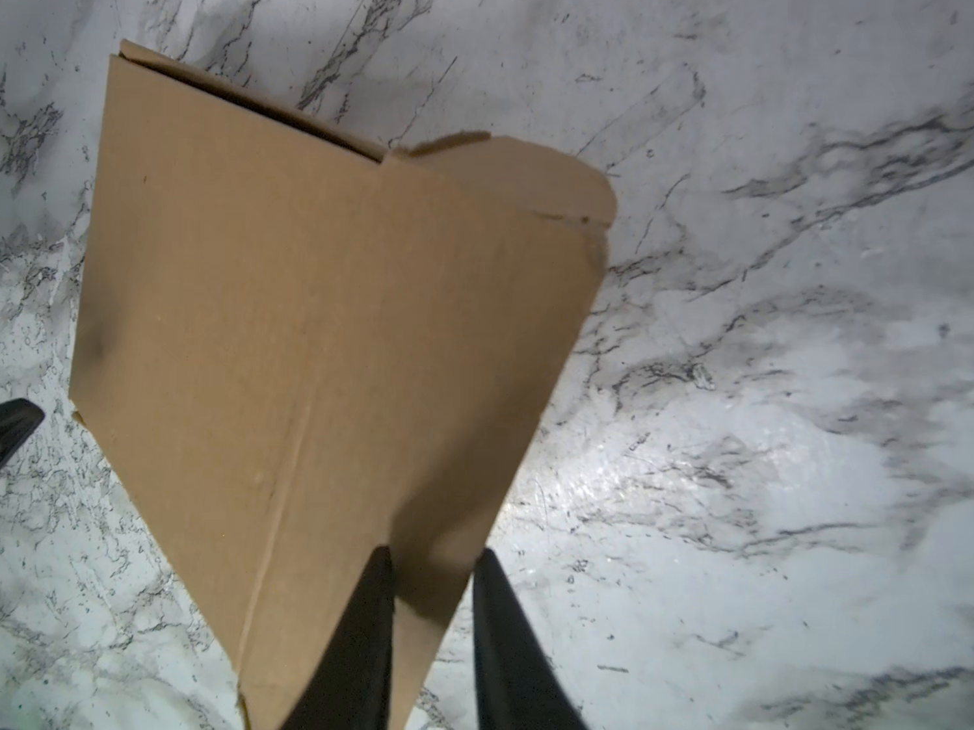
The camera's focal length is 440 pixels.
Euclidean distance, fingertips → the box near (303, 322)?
It measures 6.3 cm.
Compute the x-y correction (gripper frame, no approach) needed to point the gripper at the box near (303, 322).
Go 3.4 cm left and 4.1 cm up.
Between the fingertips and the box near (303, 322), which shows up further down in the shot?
The fingertips are further down in the shot.
